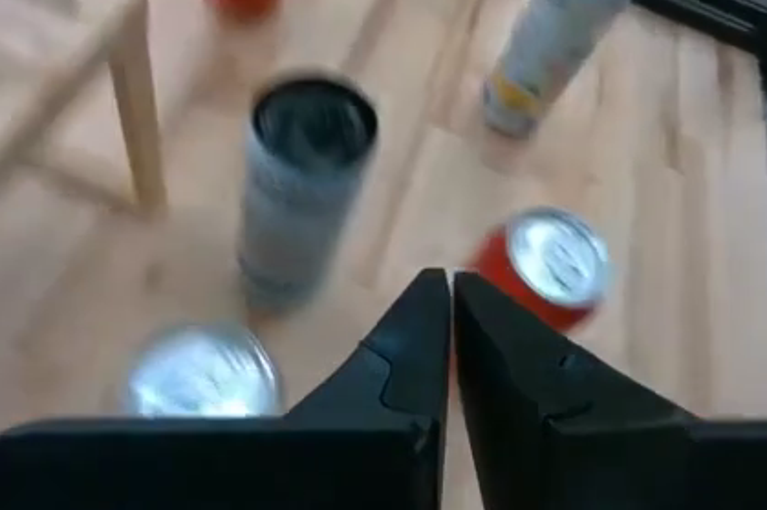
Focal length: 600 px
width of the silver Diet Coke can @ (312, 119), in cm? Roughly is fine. 5 centimetres.
